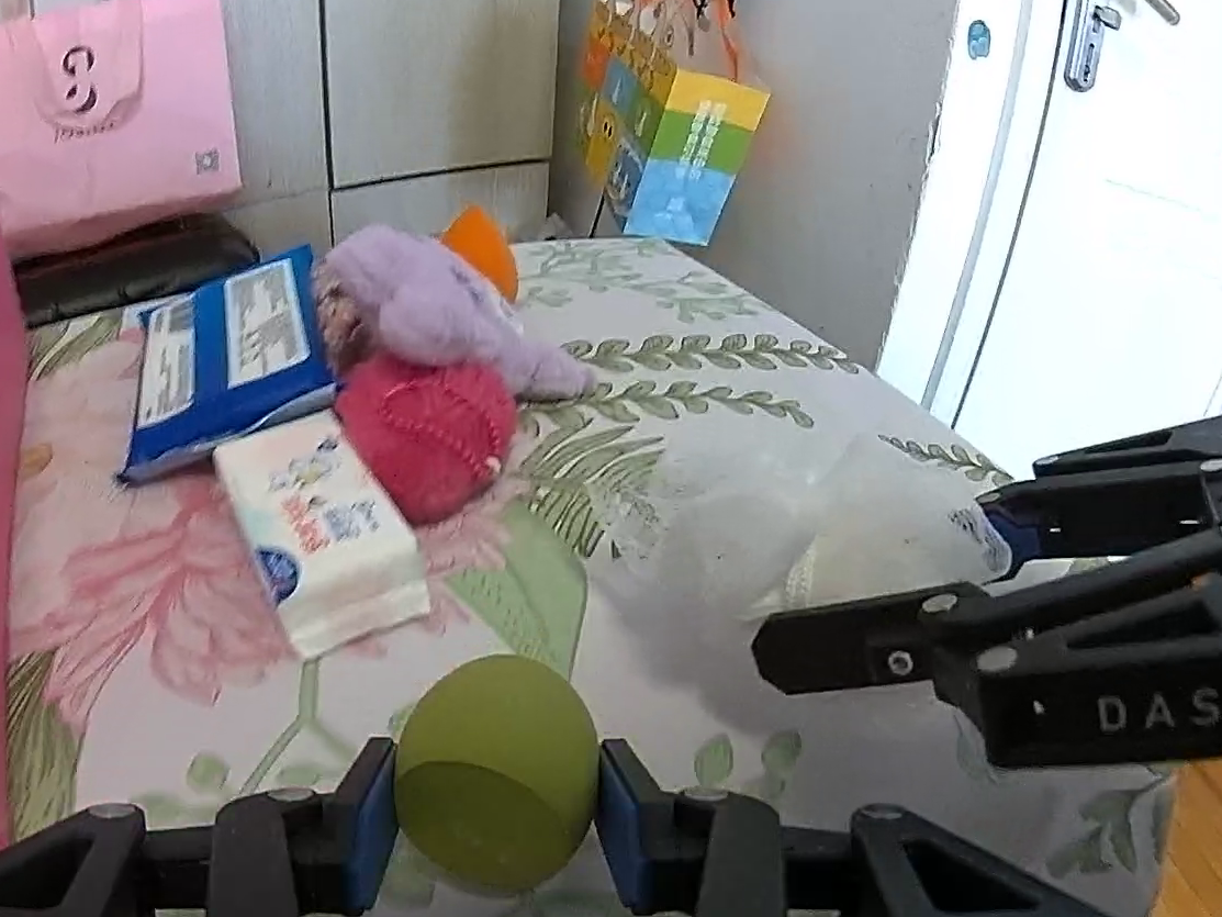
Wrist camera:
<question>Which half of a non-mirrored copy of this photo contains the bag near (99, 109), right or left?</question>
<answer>left</answer>
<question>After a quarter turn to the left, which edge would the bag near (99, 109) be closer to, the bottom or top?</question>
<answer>bottom</answer>
